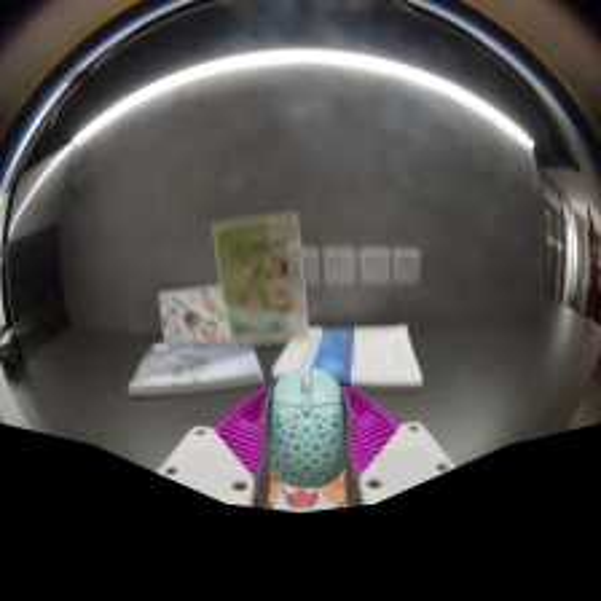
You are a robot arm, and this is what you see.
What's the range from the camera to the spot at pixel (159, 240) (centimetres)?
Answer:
60.4 cm
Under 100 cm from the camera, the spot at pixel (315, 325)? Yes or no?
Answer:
yes
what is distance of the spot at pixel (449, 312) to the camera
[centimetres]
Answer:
68.0 cm
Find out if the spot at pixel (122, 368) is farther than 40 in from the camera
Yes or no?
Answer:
no
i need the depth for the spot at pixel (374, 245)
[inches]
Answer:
24.5 in
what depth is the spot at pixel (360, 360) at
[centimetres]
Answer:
47.3 cm
